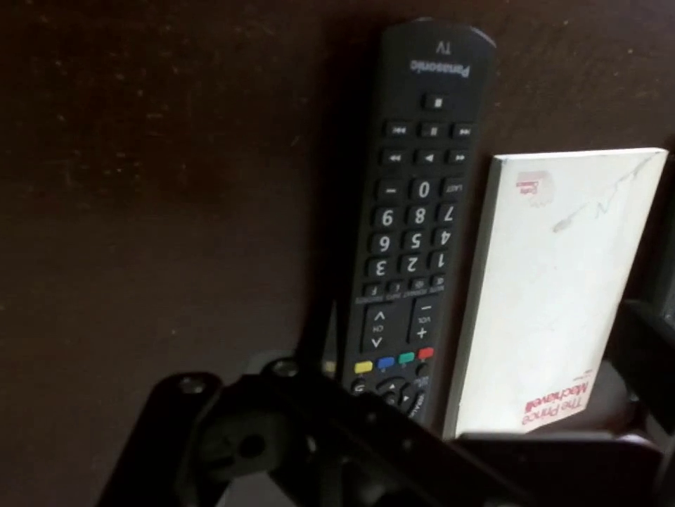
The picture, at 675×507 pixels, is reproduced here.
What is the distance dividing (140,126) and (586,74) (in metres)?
0.198

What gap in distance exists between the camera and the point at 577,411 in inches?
13.66

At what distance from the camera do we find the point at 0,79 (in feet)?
0.503

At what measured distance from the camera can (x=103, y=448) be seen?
217mm

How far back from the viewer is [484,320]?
0.266m

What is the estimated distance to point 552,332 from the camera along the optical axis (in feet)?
0.970

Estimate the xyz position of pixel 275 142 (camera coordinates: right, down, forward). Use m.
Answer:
(-0.023, -0.041, 0.194)

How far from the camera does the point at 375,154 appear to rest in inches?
7.13

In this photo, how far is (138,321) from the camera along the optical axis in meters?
0.201

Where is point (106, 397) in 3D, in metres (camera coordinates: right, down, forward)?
(-0.090, 0.056, 0.209)

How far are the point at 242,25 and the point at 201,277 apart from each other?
0.092m

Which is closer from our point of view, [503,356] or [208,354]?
[208,354]

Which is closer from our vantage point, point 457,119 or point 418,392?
point 457,119

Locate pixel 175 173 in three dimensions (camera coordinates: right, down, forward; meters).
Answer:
(-0.056, -0.028, 0.184)

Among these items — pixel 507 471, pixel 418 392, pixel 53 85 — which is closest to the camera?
pixel 507 471

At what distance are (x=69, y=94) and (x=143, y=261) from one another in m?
0.060

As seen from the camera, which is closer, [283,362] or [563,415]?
[283,362]

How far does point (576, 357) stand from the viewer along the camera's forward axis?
1.045 ft

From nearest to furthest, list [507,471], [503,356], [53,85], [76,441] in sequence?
[507,471] < [53,85] < [76,441] < [503,356]

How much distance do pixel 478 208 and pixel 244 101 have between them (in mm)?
122

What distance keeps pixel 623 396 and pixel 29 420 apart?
0.377 m

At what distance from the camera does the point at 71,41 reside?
15.6 centimetres

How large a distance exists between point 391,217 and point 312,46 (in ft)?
0.218
